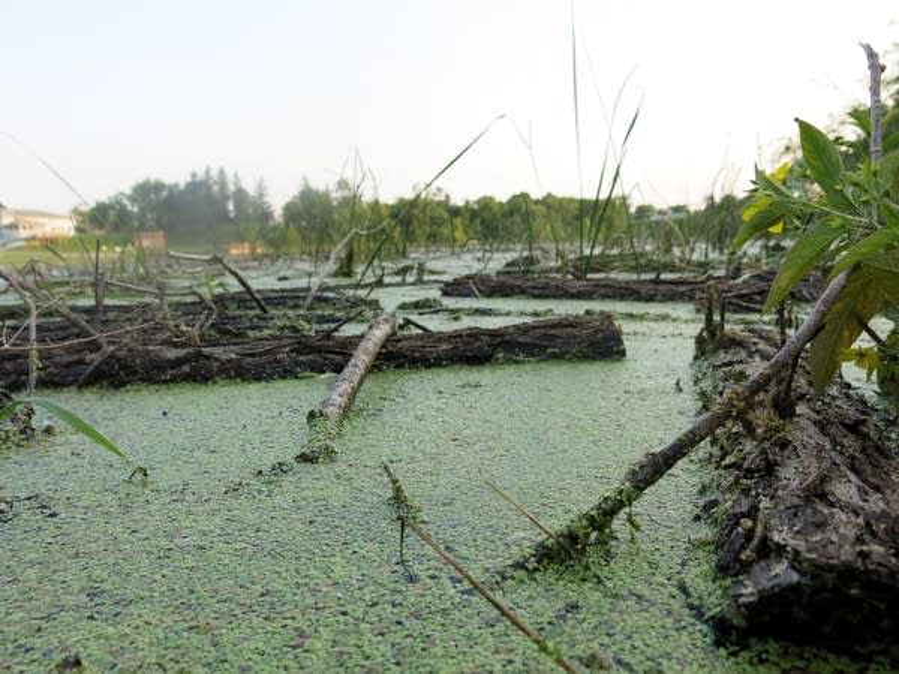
> Depth reading at the thin stick seen at [683, 441]? Tell me briefly.
Depth: 90.6 centimeters.
